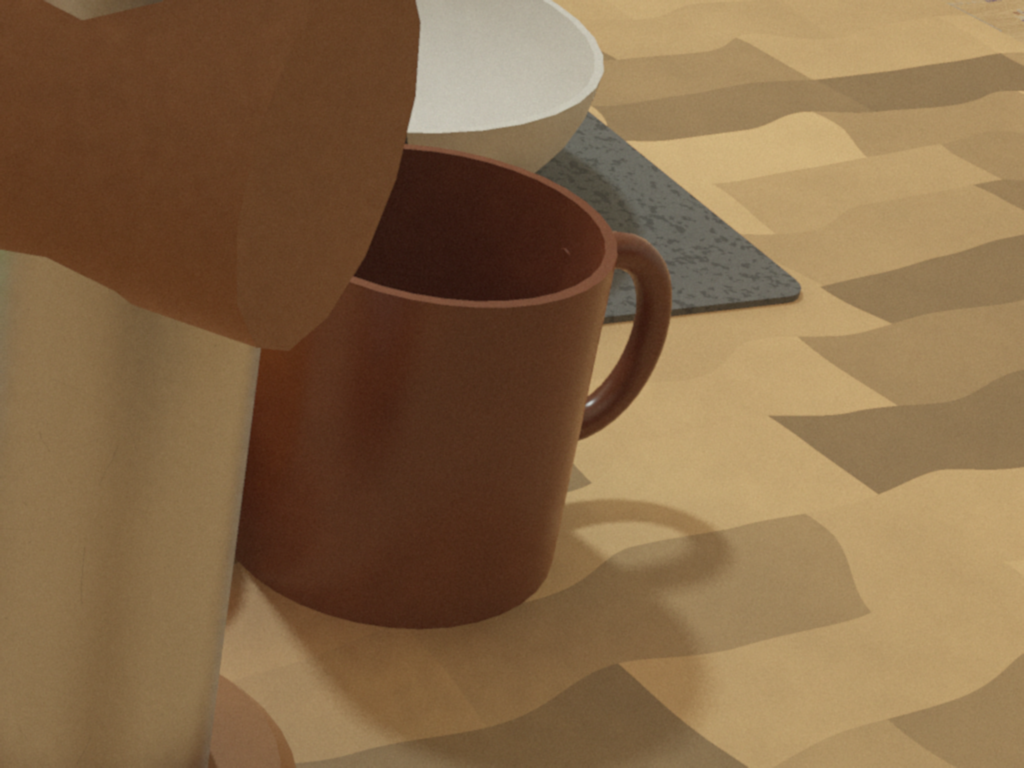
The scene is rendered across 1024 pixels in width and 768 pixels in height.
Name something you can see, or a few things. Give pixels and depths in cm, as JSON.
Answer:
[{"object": "mug", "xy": [444, 400], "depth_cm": 51.2}]

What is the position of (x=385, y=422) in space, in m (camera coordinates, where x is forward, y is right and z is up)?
(0.514, -0.030, -0.009)

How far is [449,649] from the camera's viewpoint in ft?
1.77

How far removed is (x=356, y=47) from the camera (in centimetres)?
34.7

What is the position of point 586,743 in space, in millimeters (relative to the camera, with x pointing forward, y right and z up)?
(516, 18, -85)

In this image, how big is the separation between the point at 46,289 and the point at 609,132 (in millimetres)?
508

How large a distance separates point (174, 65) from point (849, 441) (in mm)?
378

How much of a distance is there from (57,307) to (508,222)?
0.24m

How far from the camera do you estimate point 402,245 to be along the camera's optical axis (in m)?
0.59

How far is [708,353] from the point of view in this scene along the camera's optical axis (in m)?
0.70

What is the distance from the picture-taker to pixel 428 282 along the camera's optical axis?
0.59 metres

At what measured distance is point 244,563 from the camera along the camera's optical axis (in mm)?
554

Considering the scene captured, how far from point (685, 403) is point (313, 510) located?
0.17m

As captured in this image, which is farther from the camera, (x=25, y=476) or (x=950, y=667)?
(x=950, y=667)

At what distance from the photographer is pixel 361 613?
541 mm

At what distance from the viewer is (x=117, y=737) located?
0.40 metres

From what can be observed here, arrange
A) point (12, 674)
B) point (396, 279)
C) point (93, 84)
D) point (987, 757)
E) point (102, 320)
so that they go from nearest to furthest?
point (93, 84)
point (102, 320)
point (12, 674)
point (987, 757)
point (396, 279)

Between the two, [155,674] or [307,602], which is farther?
[307,602]
